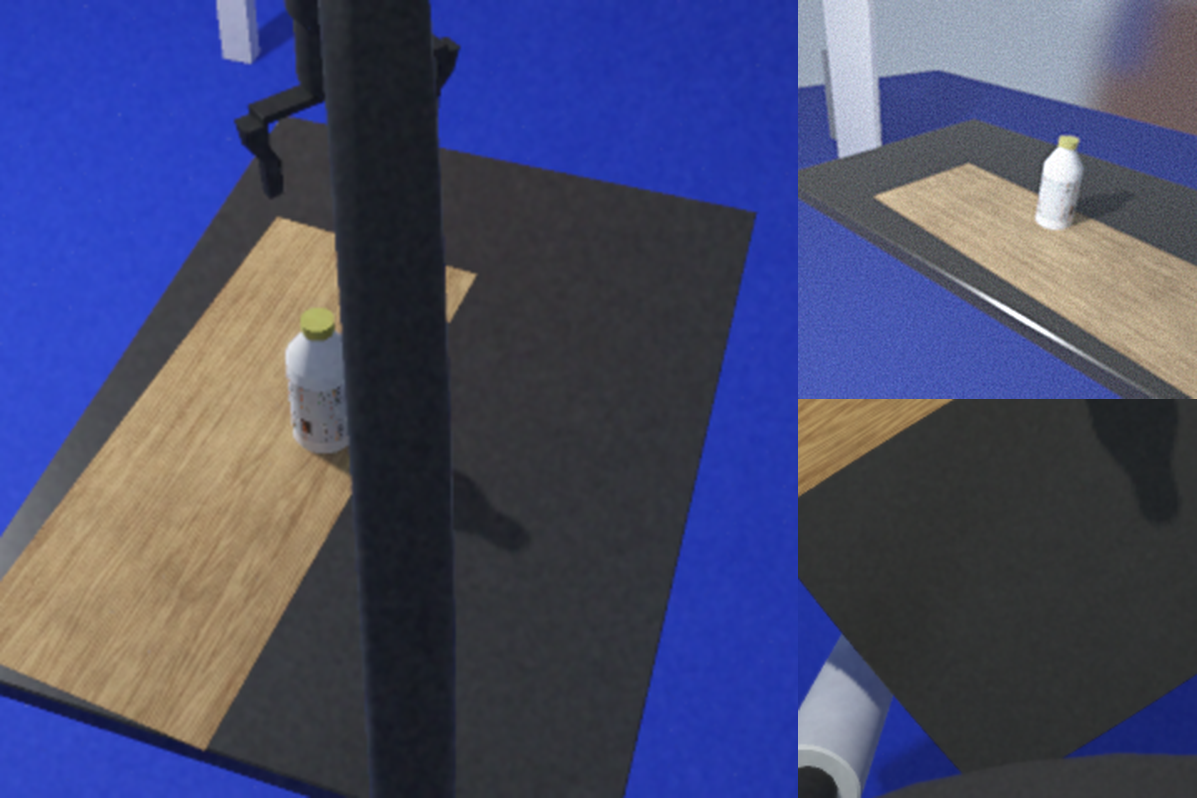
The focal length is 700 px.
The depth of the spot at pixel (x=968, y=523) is 21.7 inches.
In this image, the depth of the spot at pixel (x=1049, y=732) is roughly 24.2 inches.
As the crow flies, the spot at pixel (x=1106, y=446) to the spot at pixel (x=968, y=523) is 4.9 inches.
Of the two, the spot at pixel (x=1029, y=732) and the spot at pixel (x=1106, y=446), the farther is the spot at pixel (x=1029, y=732).
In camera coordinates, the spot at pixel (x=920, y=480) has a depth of 21.3 inches.
